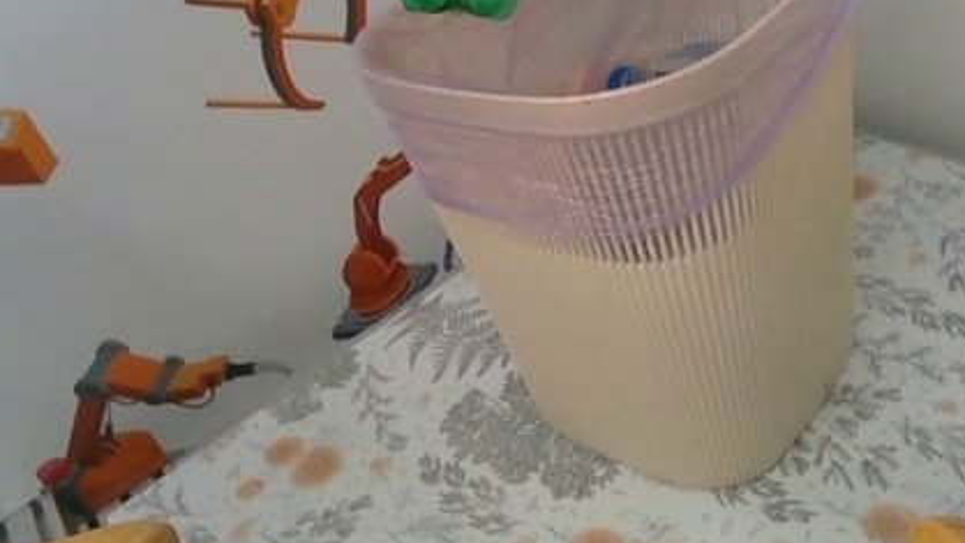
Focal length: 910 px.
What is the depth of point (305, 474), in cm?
69.0
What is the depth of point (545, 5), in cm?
63.4
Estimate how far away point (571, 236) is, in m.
0.461
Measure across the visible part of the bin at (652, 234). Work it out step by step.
Actual size ≈ 24.5 cm
Opposite edges: (425, 188), (850, 188)
Size in pixels = 850 - 425 = 425 px
